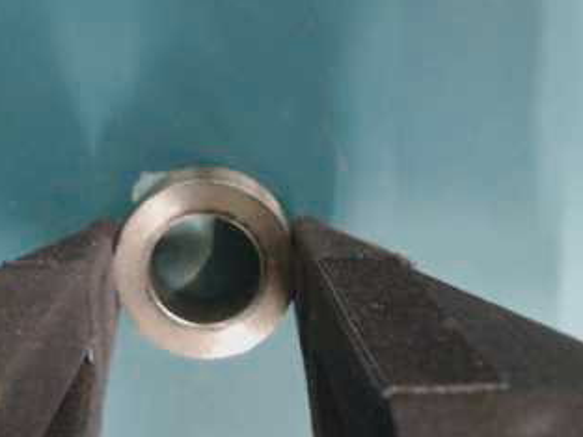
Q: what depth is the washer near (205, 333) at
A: In this image, the depth of the washer near (205, 333) is roughly 16.2 centimeters.
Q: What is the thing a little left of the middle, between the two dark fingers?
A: A round metal ring
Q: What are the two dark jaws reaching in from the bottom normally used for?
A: Gripping and holding objects
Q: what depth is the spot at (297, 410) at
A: From the lens, the spot at (297, 410) is about 15.6 centimeters away.
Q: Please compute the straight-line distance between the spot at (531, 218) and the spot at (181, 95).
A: The distance from the spot at (531, 218) to the spot at (181, 95) is 4.8 centimeters.
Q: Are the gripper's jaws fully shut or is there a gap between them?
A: Partly open, with a gap
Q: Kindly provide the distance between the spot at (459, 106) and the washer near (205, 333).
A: The vector from the spot at (459, 106) to the washer near (205, 333) has a length of 4.6 centimeters.
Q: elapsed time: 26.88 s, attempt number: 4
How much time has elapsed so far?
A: The elapsed time is 26.88 s.
